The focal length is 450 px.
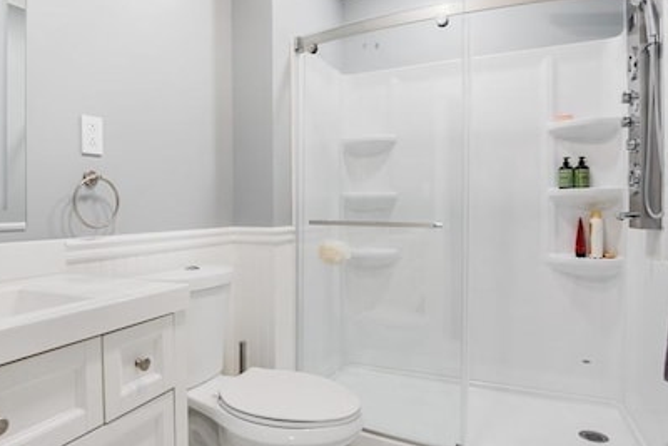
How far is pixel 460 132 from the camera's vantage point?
2.01 metres

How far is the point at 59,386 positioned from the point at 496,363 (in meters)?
2.33

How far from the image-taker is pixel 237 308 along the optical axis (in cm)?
206

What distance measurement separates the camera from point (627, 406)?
2.33 m

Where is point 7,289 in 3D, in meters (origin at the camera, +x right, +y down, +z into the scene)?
(-0.81, 0.16, 1.04)

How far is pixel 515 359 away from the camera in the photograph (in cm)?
257

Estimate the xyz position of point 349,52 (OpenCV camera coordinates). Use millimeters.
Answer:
(66, -834, 2196)

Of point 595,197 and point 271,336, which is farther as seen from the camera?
point 595,197

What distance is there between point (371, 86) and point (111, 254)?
1.43 m

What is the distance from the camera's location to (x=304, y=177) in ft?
7.27

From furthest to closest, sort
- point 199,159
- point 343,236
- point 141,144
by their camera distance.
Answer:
point 343,236
point 199,159
point 141,144

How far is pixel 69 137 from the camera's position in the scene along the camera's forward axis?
51.7 inches

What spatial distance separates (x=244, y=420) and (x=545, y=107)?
213cm

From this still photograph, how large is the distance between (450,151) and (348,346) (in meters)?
1.08

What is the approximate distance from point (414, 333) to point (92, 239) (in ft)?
4.84

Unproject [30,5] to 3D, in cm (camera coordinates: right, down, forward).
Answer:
(-86, -62, 119)

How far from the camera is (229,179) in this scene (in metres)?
2.07

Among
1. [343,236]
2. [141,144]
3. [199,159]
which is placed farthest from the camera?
[343,236]

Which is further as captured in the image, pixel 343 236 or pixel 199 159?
pixel 343 236

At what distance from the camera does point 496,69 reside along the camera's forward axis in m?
2.51

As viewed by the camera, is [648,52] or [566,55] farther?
[566,55]

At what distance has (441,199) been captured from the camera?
6.73 feet

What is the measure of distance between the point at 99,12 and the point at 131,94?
10.7 inches
